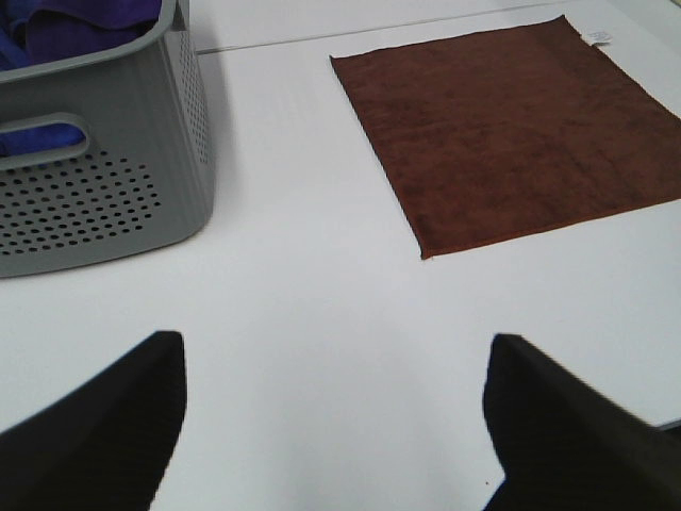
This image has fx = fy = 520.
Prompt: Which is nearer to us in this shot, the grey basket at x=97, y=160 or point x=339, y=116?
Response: grey basket at x=97, y=160

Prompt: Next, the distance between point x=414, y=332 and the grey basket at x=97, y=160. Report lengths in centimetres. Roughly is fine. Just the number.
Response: 27

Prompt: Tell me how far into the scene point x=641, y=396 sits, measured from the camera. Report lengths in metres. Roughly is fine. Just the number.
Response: 0.37

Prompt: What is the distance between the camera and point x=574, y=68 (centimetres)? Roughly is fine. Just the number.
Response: 65

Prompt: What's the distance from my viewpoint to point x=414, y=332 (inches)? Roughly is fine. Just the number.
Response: 16

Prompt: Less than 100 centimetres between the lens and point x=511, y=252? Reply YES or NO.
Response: YES

